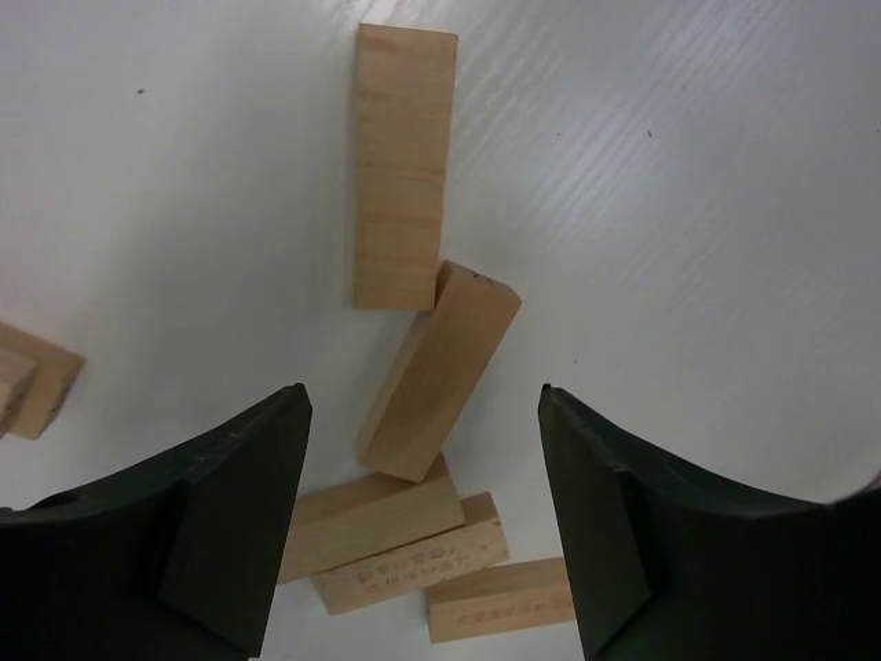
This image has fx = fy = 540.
> Which way should the gripper move sideways to line up with the light-tan rectangular wooden block at (510, 598), left or right?
[1] right [2] left
[1]
> Is the wood block at (405, 65) situated farther than 4 centimetres from the tips of the gripper's fingers, straight-line?
[1] Yes [2] No
[1]
> Would you say the light-tan rectangular wooden block at (510, 598) is farther from the viewer than the wood block at (405, 65), or closer to the viewer?
[1] closer [2] farther
[2]
